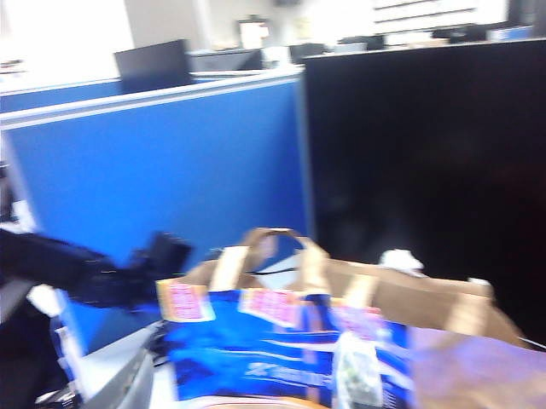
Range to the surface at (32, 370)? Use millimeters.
1031
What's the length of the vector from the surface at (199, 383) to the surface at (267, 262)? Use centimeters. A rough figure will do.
54
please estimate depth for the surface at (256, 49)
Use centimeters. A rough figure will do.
130
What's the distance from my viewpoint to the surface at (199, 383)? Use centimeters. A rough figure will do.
45
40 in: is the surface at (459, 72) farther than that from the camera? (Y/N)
N
